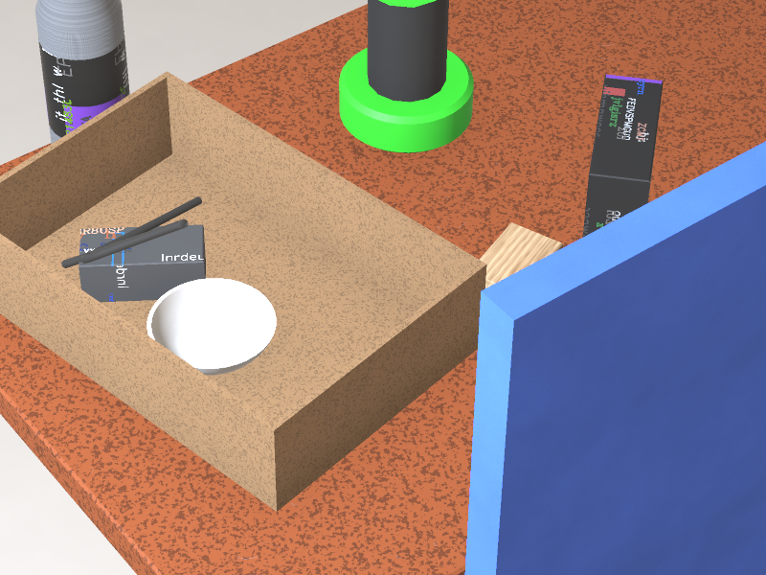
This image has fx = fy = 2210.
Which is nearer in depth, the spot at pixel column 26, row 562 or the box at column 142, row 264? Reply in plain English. I'd say the box at column 142, row 264.
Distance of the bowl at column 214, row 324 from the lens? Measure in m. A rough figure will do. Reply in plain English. Roughly 1.5 m.
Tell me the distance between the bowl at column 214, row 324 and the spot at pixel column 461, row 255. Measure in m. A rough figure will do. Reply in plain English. My estimate is 0.2 m.
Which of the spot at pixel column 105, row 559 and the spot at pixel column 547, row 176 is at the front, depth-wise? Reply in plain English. The spot at pixel column 547, row 176 sits closer.
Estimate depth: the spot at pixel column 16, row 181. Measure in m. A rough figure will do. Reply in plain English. Looks like 1.5 m.
